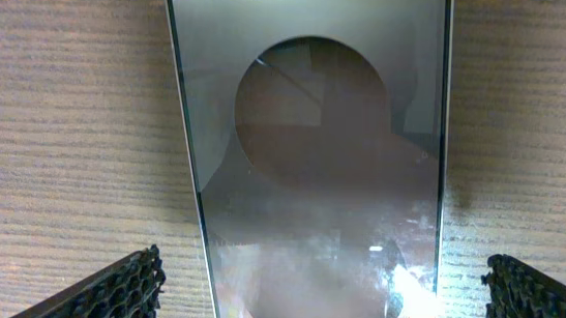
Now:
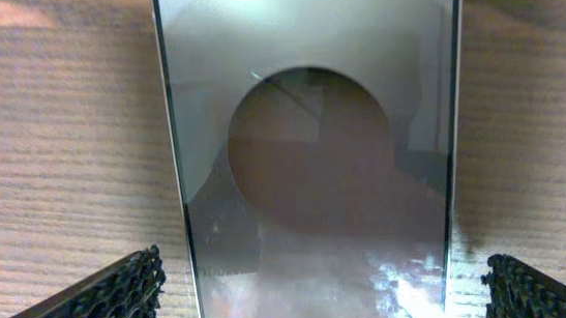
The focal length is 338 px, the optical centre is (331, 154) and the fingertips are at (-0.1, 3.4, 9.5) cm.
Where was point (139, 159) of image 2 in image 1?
[150, 127]
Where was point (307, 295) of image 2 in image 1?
[310, 255]
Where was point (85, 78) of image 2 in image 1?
[98, 50]
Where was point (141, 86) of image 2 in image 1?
[152, 58]
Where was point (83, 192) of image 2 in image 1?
[97, 159]
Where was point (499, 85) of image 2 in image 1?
[490, 55]
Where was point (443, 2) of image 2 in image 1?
out of view
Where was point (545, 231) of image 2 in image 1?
[533, 195]
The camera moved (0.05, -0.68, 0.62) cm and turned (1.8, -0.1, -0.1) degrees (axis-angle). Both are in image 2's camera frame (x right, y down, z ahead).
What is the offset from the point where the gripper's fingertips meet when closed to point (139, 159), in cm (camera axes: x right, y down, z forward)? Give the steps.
In image 1: (150, 127)
Lens distortion: small
Corrected for the turn = (150, 127) rotated by (-1.8, 0.1, 0.1) degrees = (151, 137)
Shift in y = 137 - 159 = -22 px
Pixels from centre = 137 - 154 = -17 px
Depth = (focal length * move down - pixels from centre * move ahead) / shift = (338 * (-0.68) - (-17) * 0.62) / (-22) = (-229.84 - (-10.54)) / (-22) = -219.3 / (-22) = 10.0 cm
Right of the camera = (x - centre x) * depth / focal length = (139 - 331) * 10.0 / 338 = -5.7 cm
Down from the camera = (y - centre y) * depth / focal length = (159 - 154) * 10.0 / 338 = 0.1 cm
Offset = (right, down, depth) - fingertips = (-5.7, 0.1, 10.0) - (-0.1, 3.4, 9.5) = (-5.6, -3.3, 0.5) cm
Would the fingertips close on that exact spot? no
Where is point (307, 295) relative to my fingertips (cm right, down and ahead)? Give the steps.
In image 1: (310, 255)
Lens distortion: small
Corrected for the turn = (310, 255) rotated by (-1.8, 0.1, 0.1) degrees = (310, 267)
Shift in y = 267 - 295 = -28 px
Pixels from centre = 267 - 154 = 113 px
Depth = (focal length * move down - pixels from centre * move ahead) / shift = (338 * (-0.68) - 113 * 0.62) / (-28) = (-229.84 - 70.06) / (-28) = -299.9 / (-28) = 10.7 cm
Right of the camera = (x - centre x) * depth / focal length = (307 - 331) * 10.7 / 338 = -0.8 cm
Down from the camera = (y - centre y) * depth / focal length = (295 - 154) * 10.7 / 338 = 4.5 cm
Offset = (right, down, depth) - fingertips = (-0.8, 4.5, 10.7) - (-0.1, 3.4, 9.5) = (-0.7, 1.1, 1.2) cm
Would the fingertips close on that exact spot? maybe
